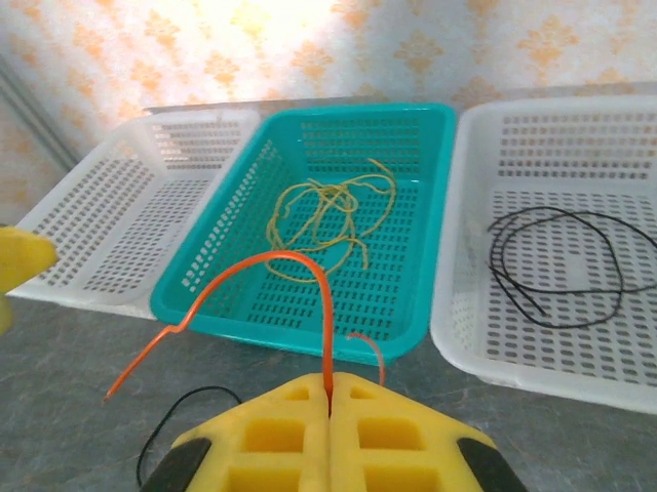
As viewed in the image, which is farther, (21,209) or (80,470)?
(21,209)

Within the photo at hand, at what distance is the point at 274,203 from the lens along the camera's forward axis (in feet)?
1.832

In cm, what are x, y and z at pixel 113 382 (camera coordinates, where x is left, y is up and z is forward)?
(25.0, -16.0, 45.3)

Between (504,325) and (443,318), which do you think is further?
(504,325)

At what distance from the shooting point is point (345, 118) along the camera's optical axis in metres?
0.546

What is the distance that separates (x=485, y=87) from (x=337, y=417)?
525 millimetres

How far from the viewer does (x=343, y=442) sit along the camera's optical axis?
0.205ft

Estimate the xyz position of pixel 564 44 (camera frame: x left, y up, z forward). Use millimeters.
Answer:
(-258, 222, 444)

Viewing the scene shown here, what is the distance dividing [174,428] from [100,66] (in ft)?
1.884

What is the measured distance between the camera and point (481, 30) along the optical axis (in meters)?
0.456

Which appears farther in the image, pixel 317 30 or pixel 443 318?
pixel 317 30

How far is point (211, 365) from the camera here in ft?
1.453

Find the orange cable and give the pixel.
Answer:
[327,338]

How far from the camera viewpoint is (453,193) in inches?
15.50

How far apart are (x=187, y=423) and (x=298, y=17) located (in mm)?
488

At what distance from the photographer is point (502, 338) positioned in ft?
1.274

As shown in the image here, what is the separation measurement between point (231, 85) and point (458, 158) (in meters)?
0.368

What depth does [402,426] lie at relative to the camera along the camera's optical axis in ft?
0.231
